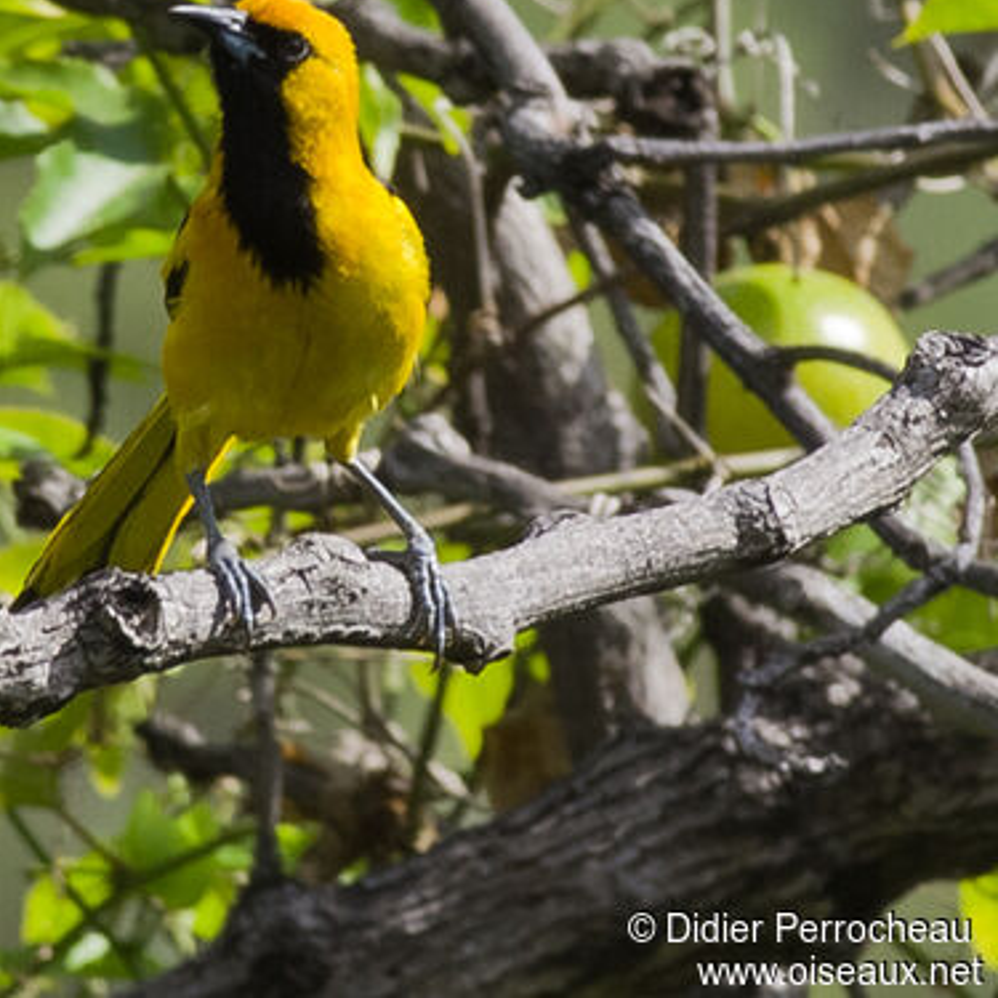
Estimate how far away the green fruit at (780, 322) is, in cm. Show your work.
Edge pixels: (704, 435), (898, 320)
Real span ≈ 5.3 cm
Span in pixels = √((898 - 704)² + (435 - 320)²) = 226 px
Focal length ≈ 37560 px
Depth = focal length · real span / span in pixels = 37560 · 5.3 / 226 = 880.8 cm
